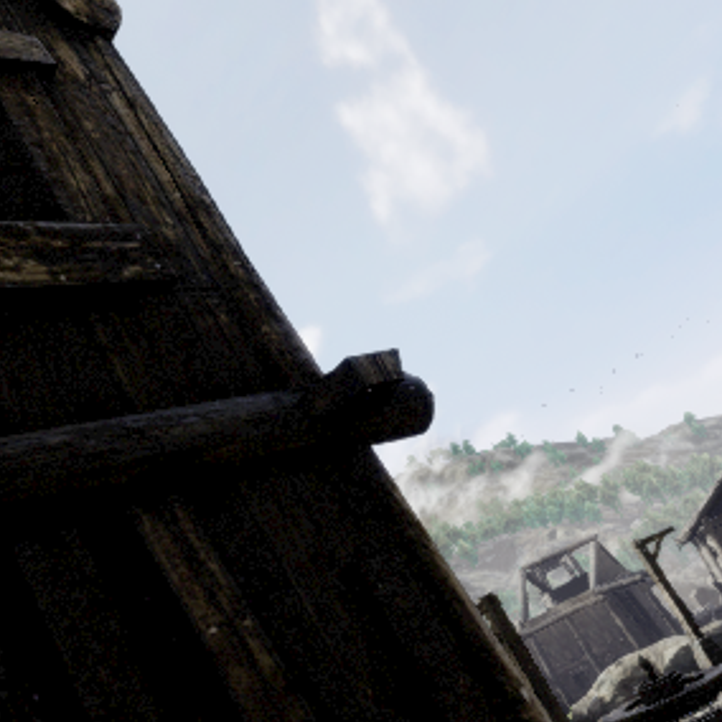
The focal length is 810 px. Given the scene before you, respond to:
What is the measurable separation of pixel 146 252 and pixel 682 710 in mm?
19345

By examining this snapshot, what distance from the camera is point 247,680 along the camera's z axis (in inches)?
94.6

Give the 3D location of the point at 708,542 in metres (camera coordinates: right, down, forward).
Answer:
(17.17, 9.59, 43.09)

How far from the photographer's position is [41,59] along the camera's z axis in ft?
12.3

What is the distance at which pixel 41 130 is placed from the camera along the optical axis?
3.54m

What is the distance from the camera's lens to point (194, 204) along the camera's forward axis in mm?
3841

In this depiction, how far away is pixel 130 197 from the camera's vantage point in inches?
144

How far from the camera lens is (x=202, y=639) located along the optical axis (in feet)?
7.88

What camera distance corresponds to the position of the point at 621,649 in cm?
4433

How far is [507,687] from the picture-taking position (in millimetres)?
3027

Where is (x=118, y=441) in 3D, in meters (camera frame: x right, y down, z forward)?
(-0.82, 0.28, 2.65)

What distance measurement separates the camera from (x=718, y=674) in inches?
752

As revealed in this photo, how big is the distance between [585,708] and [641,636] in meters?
8.48

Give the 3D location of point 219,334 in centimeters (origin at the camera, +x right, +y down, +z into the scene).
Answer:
(-61, -9, 346)
